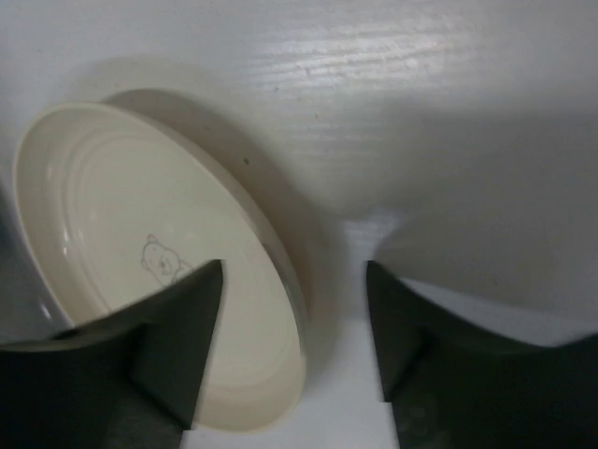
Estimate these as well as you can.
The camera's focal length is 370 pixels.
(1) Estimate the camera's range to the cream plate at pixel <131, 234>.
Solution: approx. 21.5 centimetres
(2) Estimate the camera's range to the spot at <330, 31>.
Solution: approx. 11.8 centimetres
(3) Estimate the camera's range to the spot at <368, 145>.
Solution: approx. 12.8 centimetres
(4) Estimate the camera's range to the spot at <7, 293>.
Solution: approx. 30.0 centimetres
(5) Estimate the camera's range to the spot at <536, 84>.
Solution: approx. 9.9 centimetres
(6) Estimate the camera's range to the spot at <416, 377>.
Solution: approx. 8.1 centimetres
